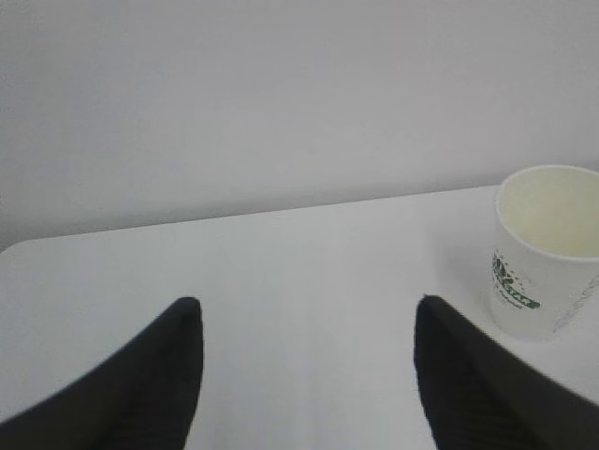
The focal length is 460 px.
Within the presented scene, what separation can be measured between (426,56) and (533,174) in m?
0.14

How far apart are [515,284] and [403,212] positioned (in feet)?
0.55

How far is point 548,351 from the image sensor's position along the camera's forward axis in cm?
34.6

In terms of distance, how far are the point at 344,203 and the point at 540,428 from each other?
0.42 metres

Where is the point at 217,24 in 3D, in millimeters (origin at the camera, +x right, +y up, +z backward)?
(-63, 142, -356)

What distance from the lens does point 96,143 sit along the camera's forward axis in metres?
0.43

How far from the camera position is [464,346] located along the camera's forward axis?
9.0cm

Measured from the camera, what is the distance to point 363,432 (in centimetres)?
31.9

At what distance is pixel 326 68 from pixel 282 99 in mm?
48

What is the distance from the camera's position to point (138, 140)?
1.425ft

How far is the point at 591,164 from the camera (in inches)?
19.54

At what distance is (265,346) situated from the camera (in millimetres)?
374

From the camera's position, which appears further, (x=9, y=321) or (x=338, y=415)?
(x=9, y=321)

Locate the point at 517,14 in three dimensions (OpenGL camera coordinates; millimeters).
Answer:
(171, 153, -366)

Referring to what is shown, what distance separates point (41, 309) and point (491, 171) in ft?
1.53

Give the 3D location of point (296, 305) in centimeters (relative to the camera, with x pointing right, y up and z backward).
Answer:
(-0.3, -8.3, -39.9)

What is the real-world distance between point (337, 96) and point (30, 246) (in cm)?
35.6

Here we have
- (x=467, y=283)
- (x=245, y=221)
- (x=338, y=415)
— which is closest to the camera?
(x=338, y=415)

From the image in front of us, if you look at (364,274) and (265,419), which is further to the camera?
(364,274)

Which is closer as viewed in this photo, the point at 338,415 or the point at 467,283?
the point at 338,415

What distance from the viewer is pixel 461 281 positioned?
39.8cm

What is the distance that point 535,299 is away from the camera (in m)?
0.31

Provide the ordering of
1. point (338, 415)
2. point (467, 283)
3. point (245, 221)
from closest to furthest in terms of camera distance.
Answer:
1. point (338, 415)
2. point (467, 283)
3. point (245, 221)
